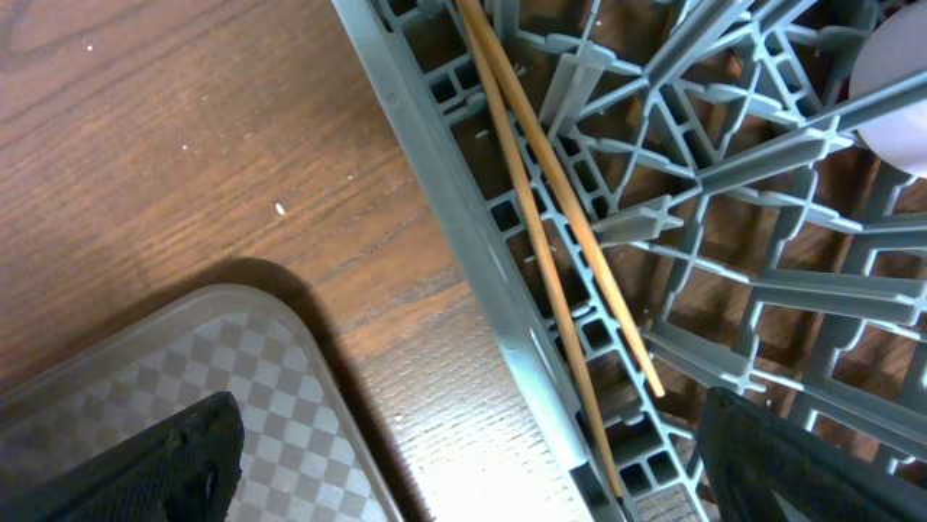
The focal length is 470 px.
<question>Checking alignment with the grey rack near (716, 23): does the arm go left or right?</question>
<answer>right</answer>
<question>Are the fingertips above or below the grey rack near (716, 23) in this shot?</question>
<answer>below</answer>
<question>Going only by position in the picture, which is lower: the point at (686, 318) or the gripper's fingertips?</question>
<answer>the gripper's fingertips</answer>
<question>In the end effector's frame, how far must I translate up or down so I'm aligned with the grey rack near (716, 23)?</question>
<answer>up 7.8 cm</answer>
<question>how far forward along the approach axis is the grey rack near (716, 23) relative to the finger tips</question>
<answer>about 10.4 cm</answer>
